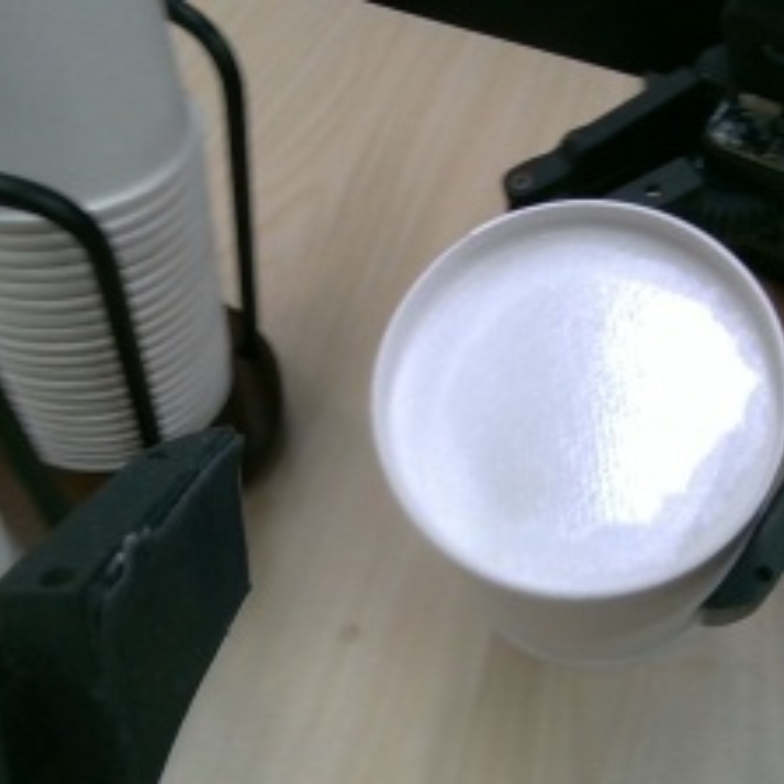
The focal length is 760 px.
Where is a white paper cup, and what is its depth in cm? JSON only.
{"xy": [586, 386], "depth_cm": 10.1}
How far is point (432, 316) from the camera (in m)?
0.107
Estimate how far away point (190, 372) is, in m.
0.228
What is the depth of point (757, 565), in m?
0.139
